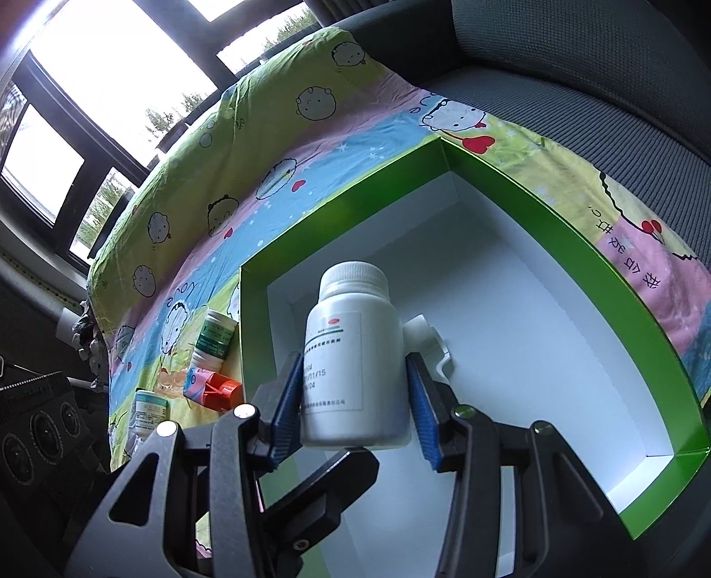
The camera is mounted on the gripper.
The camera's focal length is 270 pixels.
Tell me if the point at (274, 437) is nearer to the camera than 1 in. no
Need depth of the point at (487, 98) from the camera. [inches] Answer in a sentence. Its depth is about 12.5 in.
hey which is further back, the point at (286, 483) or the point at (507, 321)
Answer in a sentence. The point at (507, 321) is deeper.
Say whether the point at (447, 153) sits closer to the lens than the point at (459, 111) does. yes
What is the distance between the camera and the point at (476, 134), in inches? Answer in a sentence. I'd estimate 11.0 in.
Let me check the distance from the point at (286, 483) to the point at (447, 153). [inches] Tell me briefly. Close to 10.0 in.
